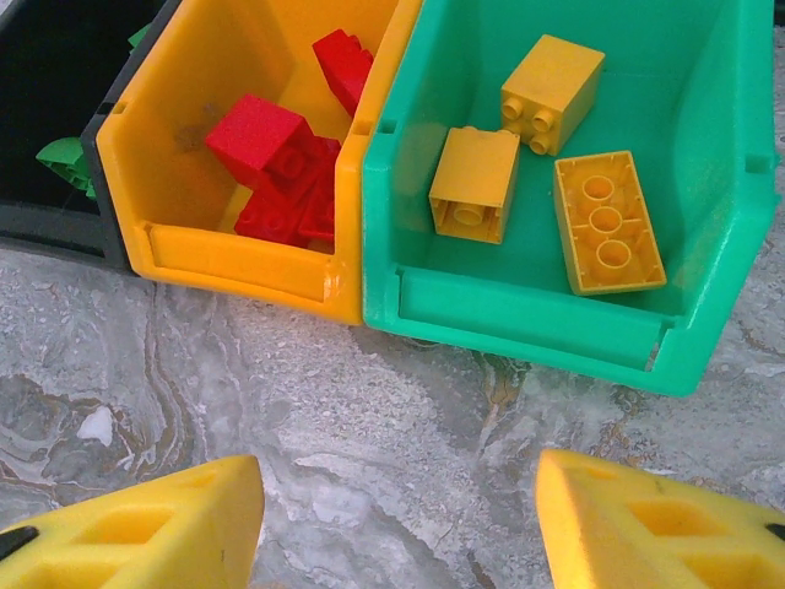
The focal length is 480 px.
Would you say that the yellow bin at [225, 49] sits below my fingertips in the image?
No.

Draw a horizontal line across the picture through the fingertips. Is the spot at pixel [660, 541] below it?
Yes.

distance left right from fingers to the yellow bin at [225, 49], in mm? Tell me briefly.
Close to 88 millimeters to the left.

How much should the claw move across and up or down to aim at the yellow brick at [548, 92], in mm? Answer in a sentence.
Jog 69 millimeters to the right and 63 millimeters up.

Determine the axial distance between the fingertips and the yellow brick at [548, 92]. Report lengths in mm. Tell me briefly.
About 163 millimeters, forward only.

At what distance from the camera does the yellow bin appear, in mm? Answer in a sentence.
It's roughly 246 millimeters from the lens.

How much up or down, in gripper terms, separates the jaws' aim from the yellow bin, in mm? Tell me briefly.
Just 82 millimeters up.

